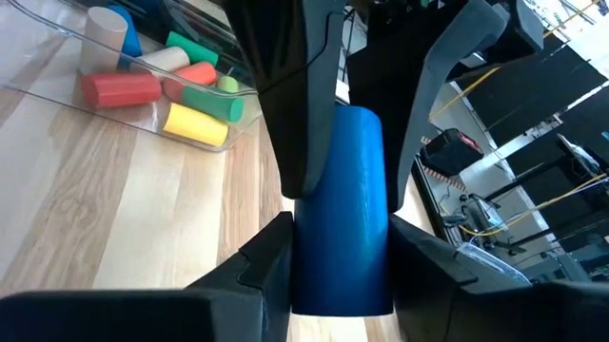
Which side, right or left, should the arm veer to avoid clipping the green block at [200, 53]?
=> Right
Which thirds line could the green block at [200, 53] reach without crossing the centre of the frame: left or right?
=> Left
Which side of the yellow block at [191, 123] is the inner side, facing the cylinder at [341, 217], in the image, right or left?
=> Right
From the camera's view, the yellow block at [191, 123] is not on which side of the cylinder at [341, 217]: left or right?
=> Right
At a constant speed, which of the yellow block at [191, 123] or the cylinder at [341, 217] would the camera reach later if heading straight for it?
=> The yellow block
Rotate this image 180 degrees: would the cylinder at [341, 217] then appear higher than the green block at [200, 53]?
=> Yes
